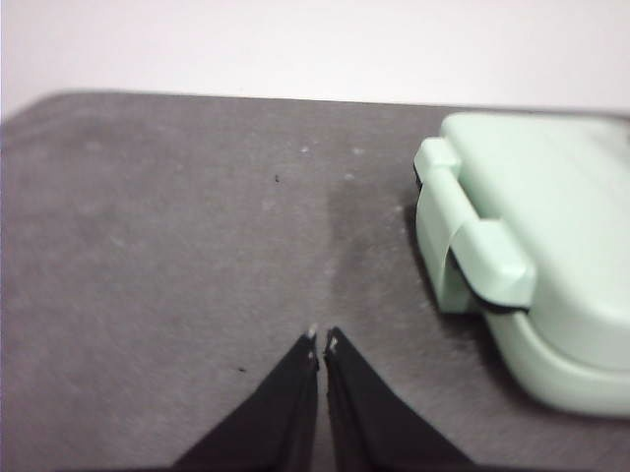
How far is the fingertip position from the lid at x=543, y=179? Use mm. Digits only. 221
